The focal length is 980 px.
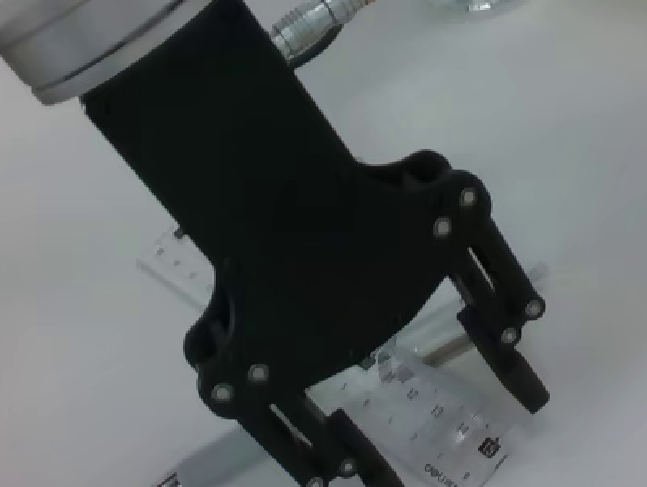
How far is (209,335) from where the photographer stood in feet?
0.769

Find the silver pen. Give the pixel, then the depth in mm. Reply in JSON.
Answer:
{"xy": [213, 468], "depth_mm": 313}

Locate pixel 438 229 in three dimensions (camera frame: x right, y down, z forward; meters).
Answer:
(0.027, -0.003, 0.228)

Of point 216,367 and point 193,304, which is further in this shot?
point 193,304

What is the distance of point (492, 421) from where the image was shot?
0.996ft

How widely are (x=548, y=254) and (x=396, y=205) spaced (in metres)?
0.124

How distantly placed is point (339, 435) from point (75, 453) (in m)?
0.117

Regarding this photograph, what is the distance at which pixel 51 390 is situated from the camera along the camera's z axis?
0.350 meters

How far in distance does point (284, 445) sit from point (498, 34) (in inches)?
8.24

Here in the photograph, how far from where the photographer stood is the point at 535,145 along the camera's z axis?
35.4 centimetres

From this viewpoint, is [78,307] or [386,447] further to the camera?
[78,307]

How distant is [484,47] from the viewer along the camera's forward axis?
0.385m

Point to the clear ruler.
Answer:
(456, 455)

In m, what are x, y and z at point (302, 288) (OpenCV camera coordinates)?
(-0.005, 0.010, 0.223)

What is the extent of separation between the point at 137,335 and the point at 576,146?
0.171m

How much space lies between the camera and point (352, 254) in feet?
0.731

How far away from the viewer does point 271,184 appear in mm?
211

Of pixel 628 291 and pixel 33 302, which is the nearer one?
pixel 628 291

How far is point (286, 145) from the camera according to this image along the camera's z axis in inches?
8.19
